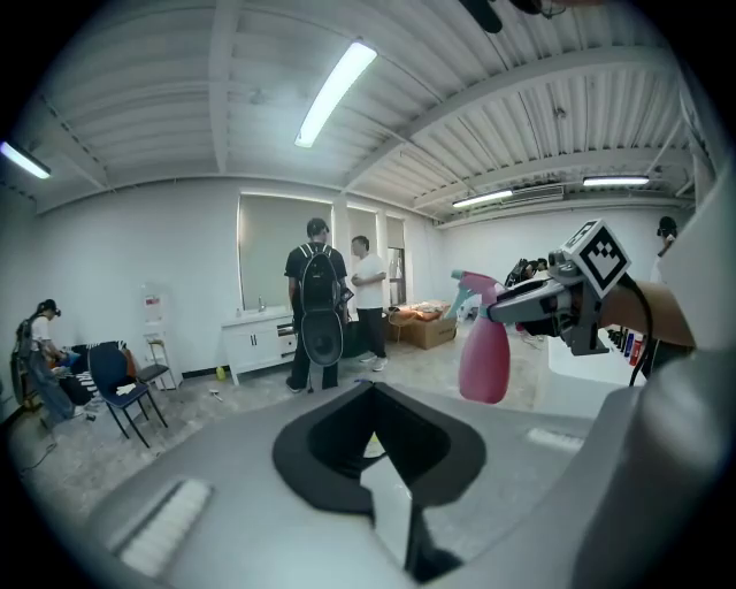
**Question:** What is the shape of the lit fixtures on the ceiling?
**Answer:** The lit ceiling fixtures are long, narrow bars.

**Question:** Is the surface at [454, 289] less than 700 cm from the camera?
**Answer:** yes

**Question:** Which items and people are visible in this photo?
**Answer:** The photo shows several people, a spray bottle, chairs, a white cabinet, a cardboard box, windows and ceiling lights.

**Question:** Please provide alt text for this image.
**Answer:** A wide-angle view of a white room where a gripper device on an arm holds a spray bottle while several people stand in the background.

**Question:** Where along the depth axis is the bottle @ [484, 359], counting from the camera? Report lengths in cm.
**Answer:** 21 cm

